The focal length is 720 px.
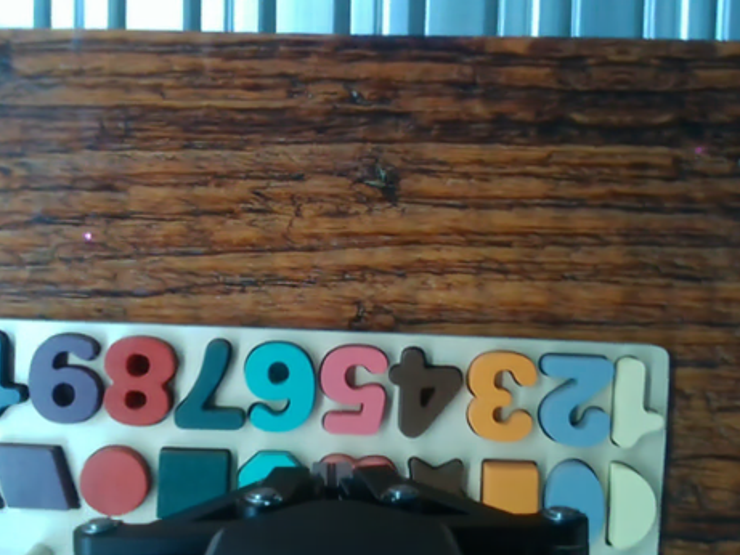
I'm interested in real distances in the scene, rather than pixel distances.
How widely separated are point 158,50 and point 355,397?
212mm

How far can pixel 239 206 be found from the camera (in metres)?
0.389

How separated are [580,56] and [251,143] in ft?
0.597

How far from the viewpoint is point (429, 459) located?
38.9 centimetres

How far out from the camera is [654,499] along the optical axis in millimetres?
390

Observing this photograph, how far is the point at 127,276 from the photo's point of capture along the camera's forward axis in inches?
15.30

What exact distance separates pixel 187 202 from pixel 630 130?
241mm

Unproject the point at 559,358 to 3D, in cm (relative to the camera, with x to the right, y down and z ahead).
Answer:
(9.9, 4.2, 38.4)

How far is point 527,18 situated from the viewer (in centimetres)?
39.1

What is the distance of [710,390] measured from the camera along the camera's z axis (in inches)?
15.82

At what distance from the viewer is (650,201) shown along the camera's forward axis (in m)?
0.397

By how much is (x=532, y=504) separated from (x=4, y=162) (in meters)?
0.334

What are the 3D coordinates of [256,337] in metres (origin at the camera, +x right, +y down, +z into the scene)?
(-0.061, 0.032, 0.385)

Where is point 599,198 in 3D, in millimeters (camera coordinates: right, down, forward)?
(124, -43, 396)

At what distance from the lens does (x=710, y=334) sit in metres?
0.401

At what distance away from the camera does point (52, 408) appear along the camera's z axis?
37.5 cm

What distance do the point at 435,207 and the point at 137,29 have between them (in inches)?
7.30

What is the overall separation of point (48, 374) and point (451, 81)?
263 mm
